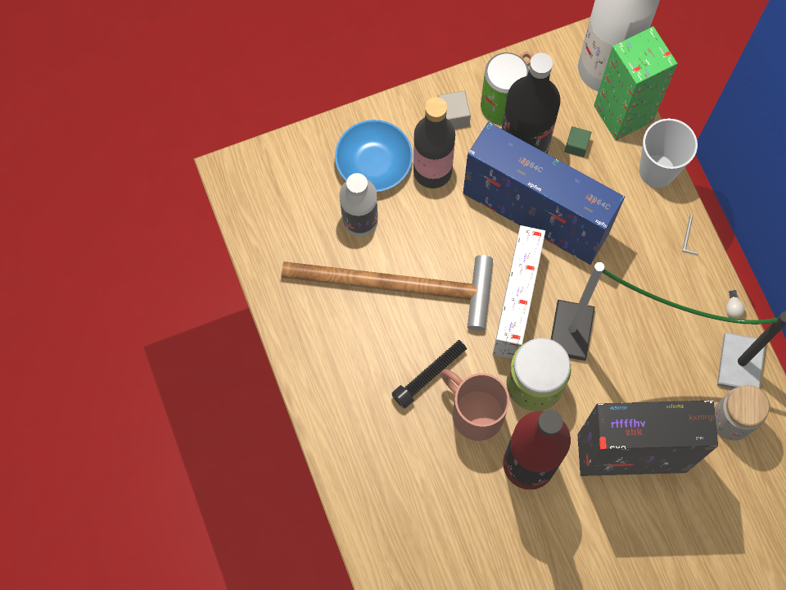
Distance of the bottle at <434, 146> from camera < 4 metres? yep
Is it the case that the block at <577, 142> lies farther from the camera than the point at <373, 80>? nope
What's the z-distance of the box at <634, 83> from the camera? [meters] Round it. The camera is 1.9 metres from the box at <634, 83>.
